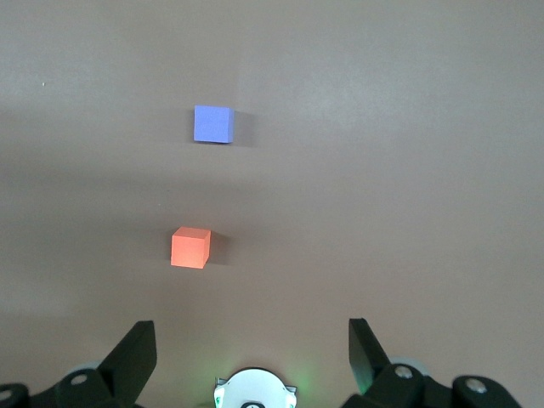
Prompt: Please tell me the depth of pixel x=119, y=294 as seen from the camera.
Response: Measured from the camera, pixel x=119, y=294 is 28.4 inches away.

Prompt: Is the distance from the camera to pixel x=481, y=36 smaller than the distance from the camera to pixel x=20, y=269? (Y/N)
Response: Y

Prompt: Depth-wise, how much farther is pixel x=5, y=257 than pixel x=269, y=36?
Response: With pixel x=269, y=36 set to zero depth, pixel x=5, y=257 sits at 4.7 inches.

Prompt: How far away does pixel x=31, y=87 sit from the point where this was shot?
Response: From the look of it, pixel x=31, y=87 is 24.8 inches from the camera.

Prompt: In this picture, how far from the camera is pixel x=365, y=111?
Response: The estimated depth of pixel x=365, y=111 from the camera is 24.2 inches.

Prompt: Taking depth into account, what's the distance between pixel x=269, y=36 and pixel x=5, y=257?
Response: Between pixel x=269, y=36 and pixel x=5, y=257, the distance is 28.6 inches.

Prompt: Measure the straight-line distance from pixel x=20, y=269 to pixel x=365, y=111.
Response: The vector from pixel x=20, y=269 to pixel x=365, y=111 has a length of 31.5 inches.

